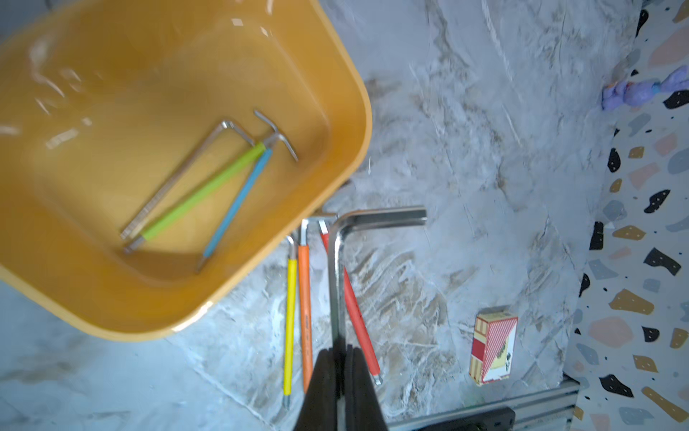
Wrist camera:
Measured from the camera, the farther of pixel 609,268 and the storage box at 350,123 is pixel 609,268.
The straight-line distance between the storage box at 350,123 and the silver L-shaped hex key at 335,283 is 16 cm.
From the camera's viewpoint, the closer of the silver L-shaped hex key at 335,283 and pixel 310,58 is the silver L-shaped hex key at 335,283.
